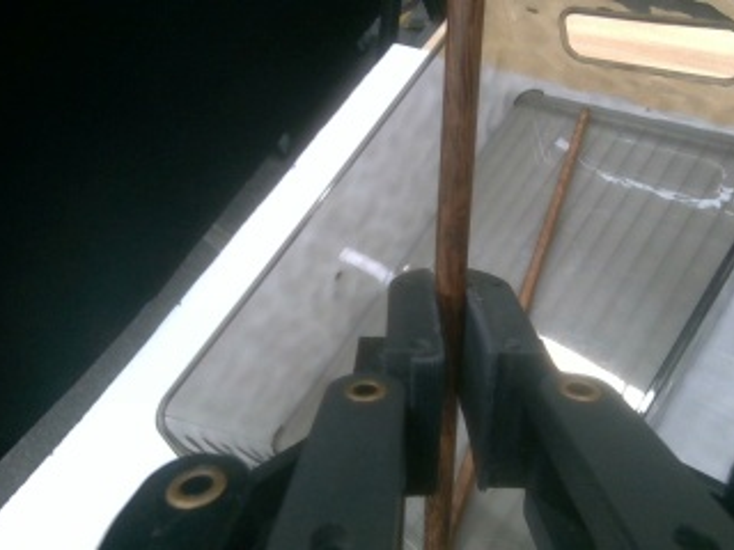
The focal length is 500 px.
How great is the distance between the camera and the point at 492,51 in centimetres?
28.8

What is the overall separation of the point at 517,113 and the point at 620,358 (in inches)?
6.29

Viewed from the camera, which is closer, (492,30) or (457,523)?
(457,523)

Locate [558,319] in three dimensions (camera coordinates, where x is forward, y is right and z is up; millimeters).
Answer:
(224, 88, -21)

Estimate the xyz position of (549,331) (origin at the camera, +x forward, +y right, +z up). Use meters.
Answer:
(0.223, 0.084, -0.026)

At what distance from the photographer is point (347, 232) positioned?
24.6 cm

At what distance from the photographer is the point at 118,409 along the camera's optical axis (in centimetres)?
32.9

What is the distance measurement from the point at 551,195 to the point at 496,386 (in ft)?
0.677

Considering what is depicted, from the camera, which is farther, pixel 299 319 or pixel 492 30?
pixel 492 30

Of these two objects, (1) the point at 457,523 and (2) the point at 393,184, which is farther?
(2) the point at 393,184

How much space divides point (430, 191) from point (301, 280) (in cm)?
9.1

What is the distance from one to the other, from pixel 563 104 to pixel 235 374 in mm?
230

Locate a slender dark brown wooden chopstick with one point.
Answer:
(459, 150)

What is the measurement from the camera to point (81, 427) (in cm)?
33.6

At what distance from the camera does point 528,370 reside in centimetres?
7.3

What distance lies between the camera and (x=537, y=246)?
0.243 metres

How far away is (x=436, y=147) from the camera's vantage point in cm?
26.7

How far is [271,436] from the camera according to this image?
0.262m
